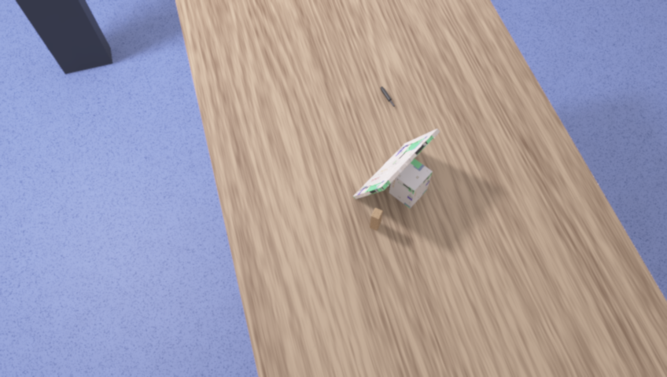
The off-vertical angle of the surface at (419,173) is 90°.
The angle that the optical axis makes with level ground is 62°.
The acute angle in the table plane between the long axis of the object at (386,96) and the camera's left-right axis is 64°.
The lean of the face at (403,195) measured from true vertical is 0°.
